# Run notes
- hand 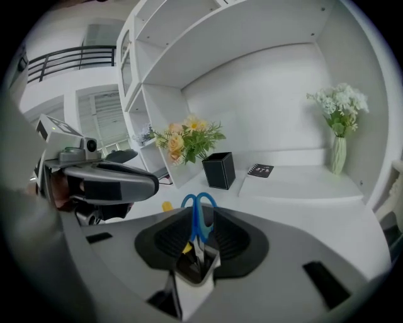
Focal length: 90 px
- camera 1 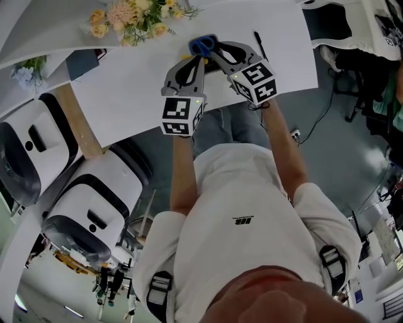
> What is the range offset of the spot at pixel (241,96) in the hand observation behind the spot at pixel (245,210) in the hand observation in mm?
116
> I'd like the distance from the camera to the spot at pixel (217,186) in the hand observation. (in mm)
363
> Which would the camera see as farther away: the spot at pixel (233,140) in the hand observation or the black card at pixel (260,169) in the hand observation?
spot at pixel (233,140) in the hand observation
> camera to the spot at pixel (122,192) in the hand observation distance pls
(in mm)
75
